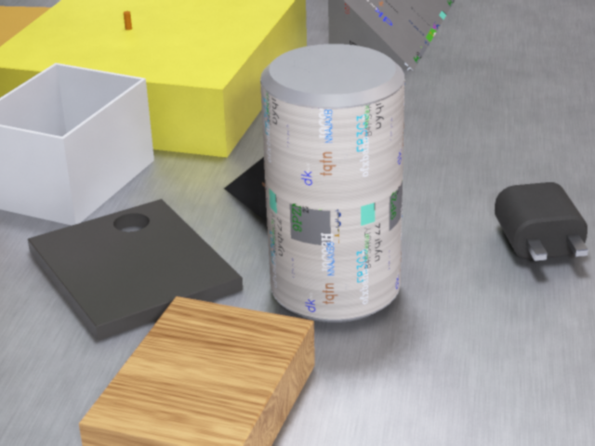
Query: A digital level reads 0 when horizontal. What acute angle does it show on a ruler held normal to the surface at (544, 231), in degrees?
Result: 0
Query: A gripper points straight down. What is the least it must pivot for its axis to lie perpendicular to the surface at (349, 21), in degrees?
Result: 90
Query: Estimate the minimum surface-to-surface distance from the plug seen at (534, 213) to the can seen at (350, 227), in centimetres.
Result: 6.4
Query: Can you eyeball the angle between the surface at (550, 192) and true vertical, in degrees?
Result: 89
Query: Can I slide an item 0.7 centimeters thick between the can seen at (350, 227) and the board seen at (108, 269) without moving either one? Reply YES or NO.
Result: YES.
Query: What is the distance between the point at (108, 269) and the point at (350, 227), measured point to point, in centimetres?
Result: 13.9
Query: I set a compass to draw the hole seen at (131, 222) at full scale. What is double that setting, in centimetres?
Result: 2.0
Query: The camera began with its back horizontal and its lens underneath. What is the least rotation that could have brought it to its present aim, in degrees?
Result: 59
